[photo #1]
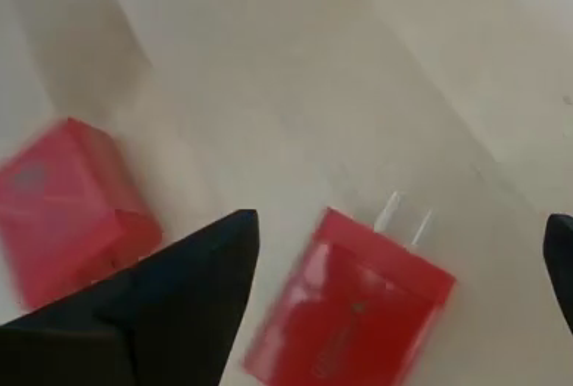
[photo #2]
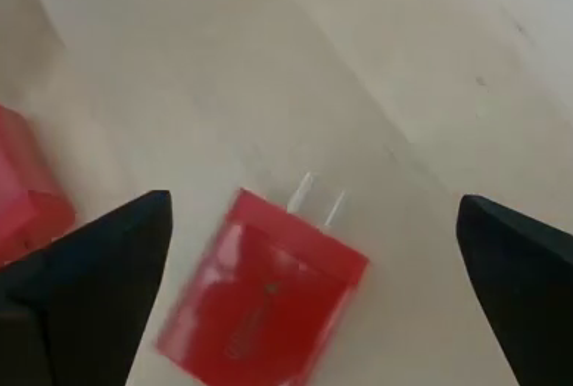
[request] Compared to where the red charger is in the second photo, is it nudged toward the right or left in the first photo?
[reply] Right
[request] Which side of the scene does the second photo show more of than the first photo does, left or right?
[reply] Right
